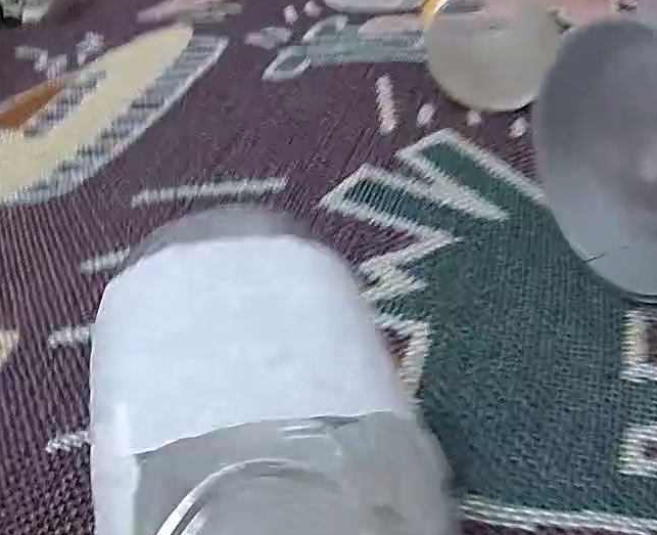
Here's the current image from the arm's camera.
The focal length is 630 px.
Input: In terms of distance to the camera, which is greater: pixel (182, 48) or pixel (490, 197)?
Output: Pixel (182, 48), I'd say.
Input: Work out how far pixel (209, 344) is from the camera's viewpoint.
Output: It's roughly 4 in from the lens.
Input: Which of pixel (277, 390) or pixel (201, 280) is the shorter distance from the camera?
Output: It looks like pixel (277, 390) is nearer.
Input: I want to know how far pixel (168, 146) is from the camera.
Output: About 12 in from the camera.
Input: Distance from pixel (168, 146) to pixel (182, 48)?
Output: Around 6 in, point to point.
Input: Pixel (142, 393) — depth?
Output: About 4 in.
